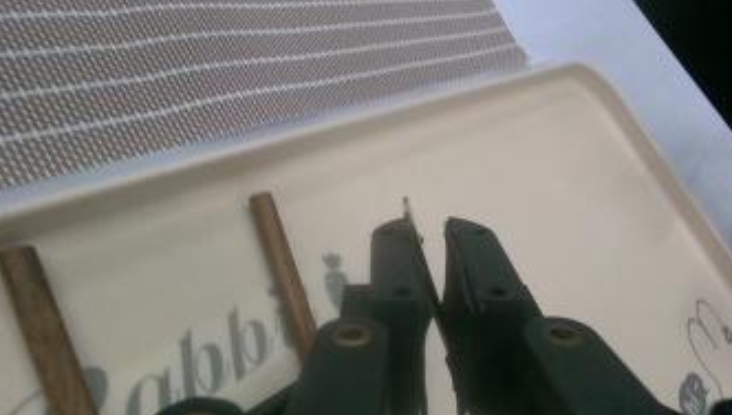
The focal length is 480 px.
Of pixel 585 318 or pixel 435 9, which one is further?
pixel 435 9

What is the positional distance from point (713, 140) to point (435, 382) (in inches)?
15.72

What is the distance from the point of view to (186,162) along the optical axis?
5.15 inches

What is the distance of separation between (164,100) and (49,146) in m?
0.036

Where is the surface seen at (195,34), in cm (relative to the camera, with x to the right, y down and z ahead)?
(-5.9, -6.0, 16.9)

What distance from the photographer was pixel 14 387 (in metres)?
0.099

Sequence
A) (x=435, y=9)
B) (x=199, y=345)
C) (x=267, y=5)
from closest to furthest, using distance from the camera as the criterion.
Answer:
(x=199, y=345)
(x=267, y=5)
(x=435, y=9)

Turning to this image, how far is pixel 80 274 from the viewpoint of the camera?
0.376 feet

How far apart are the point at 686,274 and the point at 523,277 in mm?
148

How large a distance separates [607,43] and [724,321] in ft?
0.730

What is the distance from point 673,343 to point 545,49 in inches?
7.55

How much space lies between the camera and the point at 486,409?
0.077 m

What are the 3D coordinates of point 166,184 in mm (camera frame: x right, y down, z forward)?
(-53, -6, 129)

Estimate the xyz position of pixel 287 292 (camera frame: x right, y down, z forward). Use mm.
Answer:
(-22, 24, 135)

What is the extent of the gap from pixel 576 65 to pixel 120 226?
0.273 metres

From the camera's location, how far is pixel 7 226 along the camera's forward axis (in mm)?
106

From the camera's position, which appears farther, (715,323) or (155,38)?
(715,323)

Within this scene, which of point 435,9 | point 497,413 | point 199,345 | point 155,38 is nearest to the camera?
point 497,413

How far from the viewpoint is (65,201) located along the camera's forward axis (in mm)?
113

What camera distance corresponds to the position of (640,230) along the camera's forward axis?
26.7 centimetres

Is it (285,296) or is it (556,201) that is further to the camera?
(556,201)

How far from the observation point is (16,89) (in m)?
0.130

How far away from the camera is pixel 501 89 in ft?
0.786
